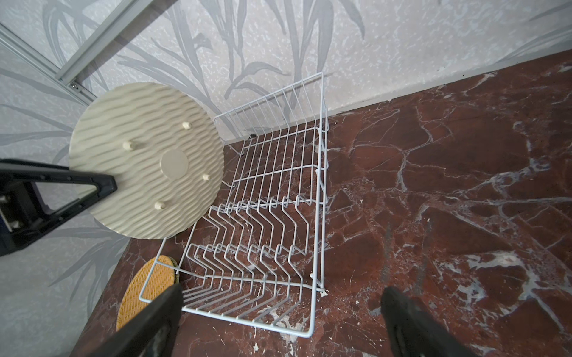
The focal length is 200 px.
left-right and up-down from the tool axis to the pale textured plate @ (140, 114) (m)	left: 0.157; up: 0.049
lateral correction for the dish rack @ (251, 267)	left
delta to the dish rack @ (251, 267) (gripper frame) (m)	left: 0.062; down: 0.252; forward: 0.237
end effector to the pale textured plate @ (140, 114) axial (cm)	16.6
